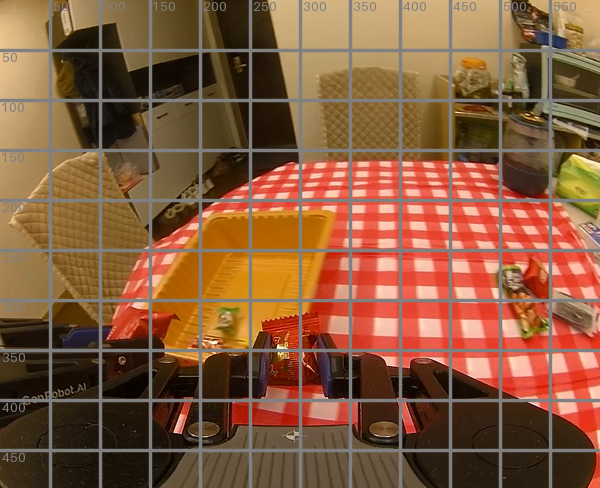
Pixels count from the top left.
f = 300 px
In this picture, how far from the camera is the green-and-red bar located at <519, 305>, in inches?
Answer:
12.2 inches
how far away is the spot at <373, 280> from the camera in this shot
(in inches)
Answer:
16.5 inches
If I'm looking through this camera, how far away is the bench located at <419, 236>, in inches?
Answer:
18.9 inches
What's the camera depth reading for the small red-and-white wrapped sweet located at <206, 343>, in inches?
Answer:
13.9 inches
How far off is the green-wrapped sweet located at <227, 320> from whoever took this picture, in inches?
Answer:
15.1 inches
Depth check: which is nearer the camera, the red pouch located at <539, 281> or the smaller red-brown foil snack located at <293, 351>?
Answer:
the smaller red-brown foil snack
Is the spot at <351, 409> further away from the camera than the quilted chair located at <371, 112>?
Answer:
no
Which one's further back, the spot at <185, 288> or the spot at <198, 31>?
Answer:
the spot at <198, 31>
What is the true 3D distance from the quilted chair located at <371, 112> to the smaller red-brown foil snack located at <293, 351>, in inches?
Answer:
49.9 inches
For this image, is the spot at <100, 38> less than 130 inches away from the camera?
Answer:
yes
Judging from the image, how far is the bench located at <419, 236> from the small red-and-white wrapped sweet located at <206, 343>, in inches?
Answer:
14.2 inches
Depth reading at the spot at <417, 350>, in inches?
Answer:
12.5 inches
